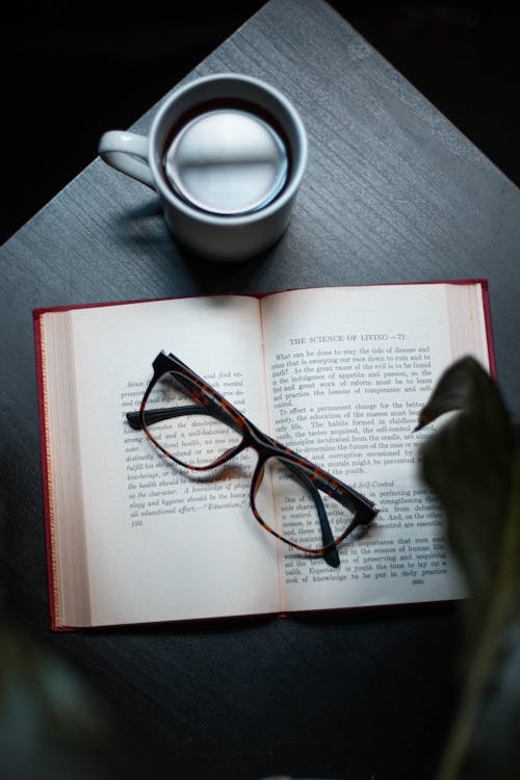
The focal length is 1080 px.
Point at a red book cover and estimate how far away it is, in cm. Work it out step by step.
Position in the image: (45, 416)
Opposite edges: (42, 463), (482, 279)
Apparent size = sqrt((482 - 42)**2 + (463 - 279)**2) = 477 px
Real size ~ 28.5 cm
Distance from the camera = focal length * real size / apparent size = 1080 * 28.5 / 477 = 64.5 cm
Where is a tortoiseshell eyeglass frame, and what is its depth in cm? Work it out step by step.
Position in the image: (262, 451)
Opposite edges: (152, 379), (354, 528)
Apparent size = sqrt((354 - 152)**2 + (528 - 379)**2) = 251 px
Real size ~ 14.7 cm
Distance from the camera = focal length * real size / apparent size = 1080 * 14.7 / 251 = 63.3 cm
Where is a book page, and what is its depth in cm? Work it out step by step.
Position in the image: (147, 490)
Opposite edges: (156, 303), (178, 618)
Apparent size = sqrt((178 - 156)**2 + (618 - 303)**2) = 316 px
Real size ~ 18.7 cm
Distance from the camera = focal length * real size / apparent size = 1080 * 18.7 / 316 = 63.9 cm
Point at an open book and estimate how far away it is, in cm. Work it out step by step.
Position in the image: (290, 396)
Opposite edges: (47, 515), (493, 368)
Apparent size = sqrt((493 - 47)**2 + (515 - 368)**2) = 470 px
Real size ~ 27.8 cm
Distance from the camera = focal length * real size / apparent size = 1080 * 27.8 / 470 = 63.9 cm
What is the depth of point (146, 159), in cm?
59.0
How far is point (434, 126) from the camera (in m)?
0.663
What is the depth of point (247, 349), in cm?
64.5
